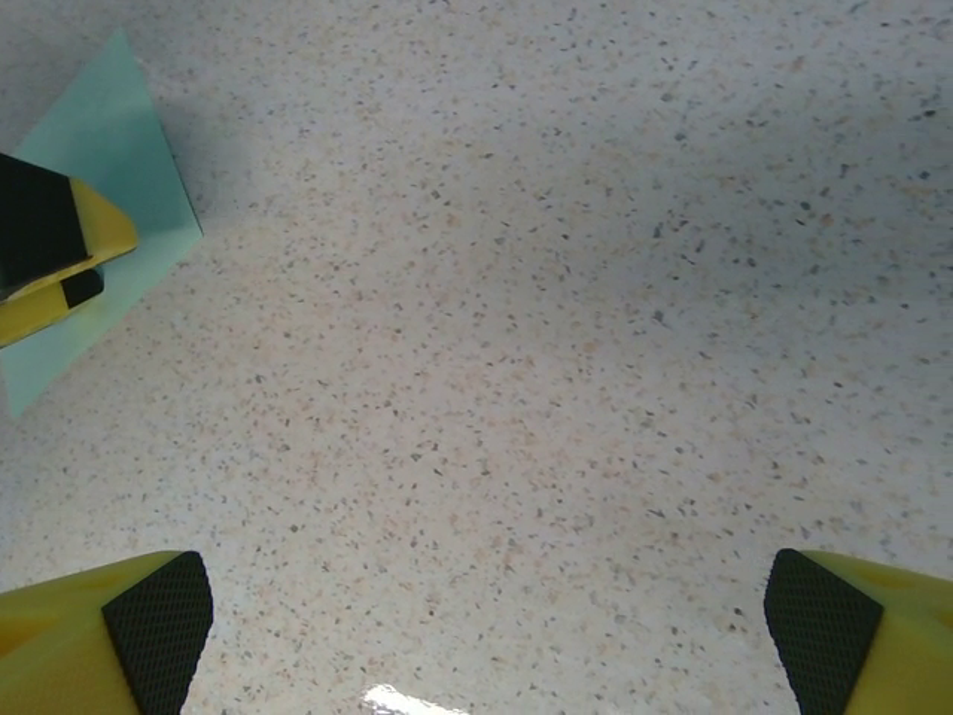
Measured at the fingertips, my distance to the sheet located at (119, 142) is 39.6 cm.
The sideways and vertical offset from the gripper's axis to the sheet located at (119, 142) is 23.0 cm to the left and 3.6 cm up.
